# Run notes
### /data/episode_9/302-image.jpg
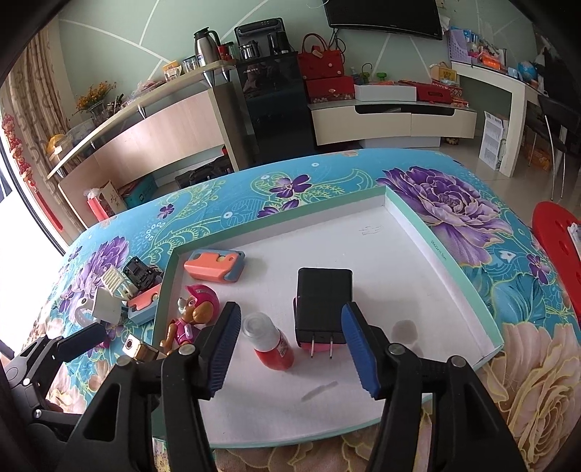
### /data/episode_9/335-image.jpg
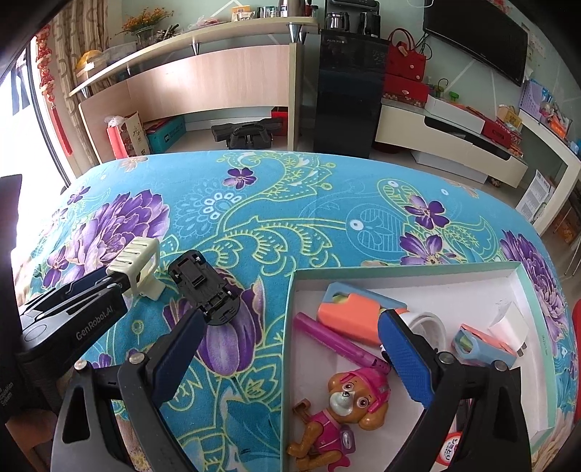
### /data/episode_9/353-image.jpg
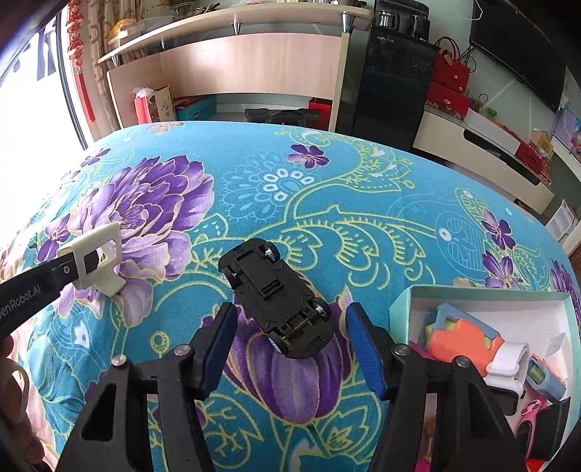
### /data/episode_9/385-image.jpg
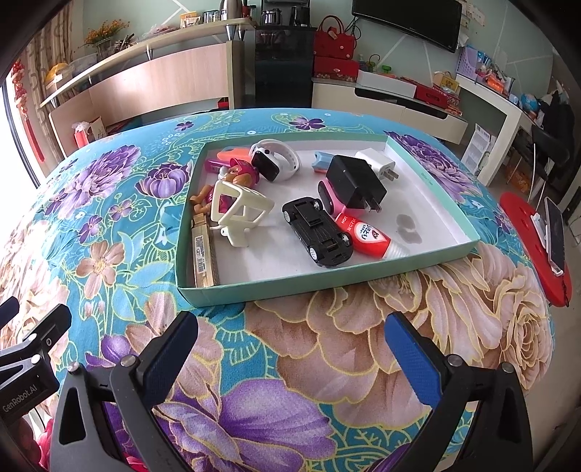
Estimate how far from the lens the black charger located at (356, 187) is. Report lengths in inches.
approx. 7.1 inches
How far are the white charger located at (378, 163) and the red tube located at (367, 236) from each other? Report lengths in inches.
approx. 4.8 inches
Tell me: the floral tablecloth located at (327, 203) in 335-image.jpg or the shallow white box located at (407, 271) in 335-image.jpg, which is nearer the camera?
the shallow white box
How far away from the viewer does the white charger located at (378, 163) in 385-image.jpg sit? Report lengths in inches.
approx. 9.7 inches
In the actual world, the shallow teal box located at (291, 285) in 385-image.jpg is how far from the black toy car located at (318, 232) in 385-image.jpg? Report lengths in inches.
approx. 2.0 inches
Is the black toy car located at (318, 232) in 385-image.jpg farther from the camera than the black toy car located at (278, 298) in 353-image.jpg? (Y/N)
Y
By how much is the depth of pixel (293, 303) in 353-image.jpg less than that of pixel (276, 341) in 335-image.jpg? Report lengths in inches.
1.9 inches
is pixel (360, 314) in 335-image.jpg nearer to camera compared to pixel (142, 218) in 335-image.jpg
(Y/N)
Y
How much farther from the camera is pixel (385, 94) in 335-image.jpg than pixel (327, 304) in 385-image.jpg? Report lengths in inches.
31.7 inches
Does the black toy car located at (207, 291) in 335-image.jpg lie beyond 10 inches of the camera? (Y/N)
N
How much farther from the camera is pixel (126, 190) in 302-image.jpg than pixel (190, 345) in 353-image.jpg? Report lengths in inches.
49.5 inches
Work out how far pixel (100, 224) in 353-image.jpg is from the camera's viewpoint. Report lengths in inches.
approx. 6.4 inches
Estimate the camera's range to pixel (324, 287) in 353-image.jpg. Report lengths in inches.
approx. 5.6 inches
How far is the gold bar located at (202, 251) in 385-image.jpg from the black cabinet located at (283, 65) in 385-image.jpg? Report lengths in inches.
approx. 49.7 inches
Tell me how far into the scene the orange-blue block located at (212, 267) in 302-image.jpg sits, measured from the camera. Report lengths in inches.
approx. 9.2 inches
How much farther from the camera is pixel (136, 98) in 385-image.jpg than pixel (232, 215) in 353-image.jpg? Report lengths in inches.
33.0 inches
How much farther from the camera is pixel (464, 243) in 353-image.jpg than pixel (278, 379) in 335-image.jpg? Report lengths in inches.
0.9 inches
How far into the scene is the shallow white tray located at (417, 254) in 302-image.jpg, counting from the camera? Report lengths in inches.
approx. 8.3 inches
